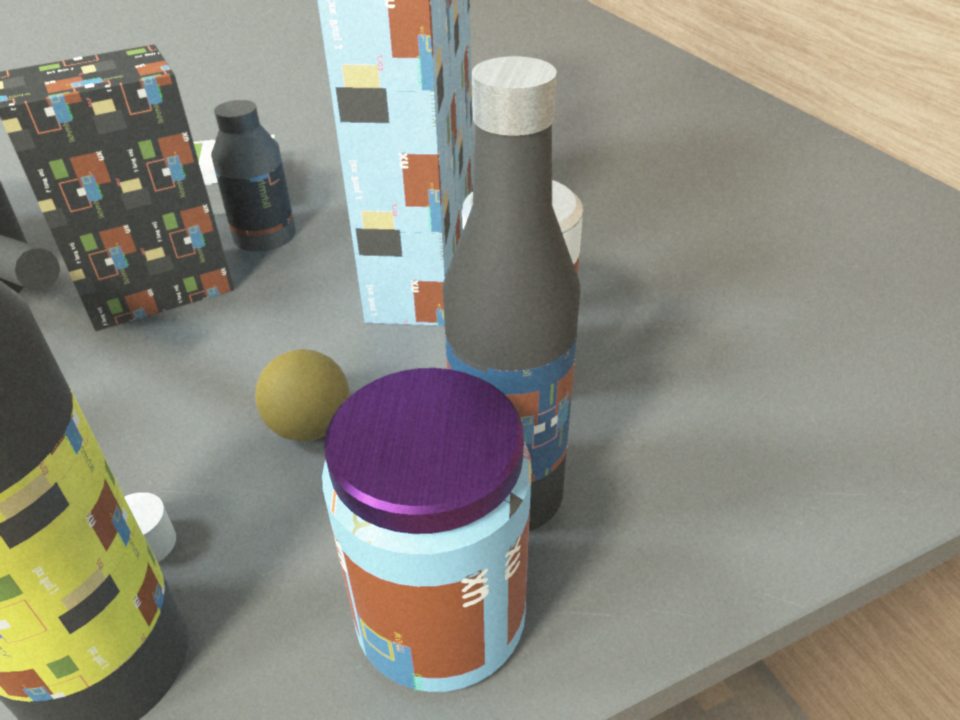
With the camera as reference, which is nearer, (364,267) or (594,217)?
(364,267)

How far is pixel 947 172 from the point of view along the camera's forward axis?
0.671 meters

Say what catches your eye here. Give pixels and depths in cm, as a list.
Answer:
- bottle (251, 179): 57.1 cm

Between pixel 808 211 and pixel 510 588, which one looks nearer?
pixel 510 588

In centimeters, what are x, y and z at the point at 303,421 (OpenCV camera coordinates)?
(-9.7, 3.4, 42.5)

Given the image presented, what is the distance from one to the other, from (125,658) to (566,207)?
0.297 meters

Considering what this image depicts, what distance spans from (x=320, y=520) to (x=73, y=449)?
169mm

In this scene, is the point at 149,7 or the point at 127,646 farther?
the point at 149,7

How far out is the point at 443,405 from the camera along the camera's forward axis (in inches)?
11.61

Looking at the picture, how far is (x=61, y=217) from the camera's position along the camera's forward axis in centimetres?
48.2

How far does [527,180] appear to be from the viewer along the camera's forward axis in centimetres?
28.7

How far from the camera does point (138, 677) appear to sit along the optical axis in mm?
322

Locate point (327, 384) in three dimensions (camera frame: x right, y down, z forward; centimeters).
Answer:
(-8.5, 1.4, 42.9)

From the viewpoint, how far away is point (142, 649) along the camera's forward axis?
1.046ft

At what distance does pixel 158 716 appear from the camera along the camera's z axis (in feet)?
1.099

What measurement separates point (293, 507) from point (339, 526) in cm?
14.7

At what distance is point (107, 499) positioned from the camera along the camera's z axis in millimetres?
285
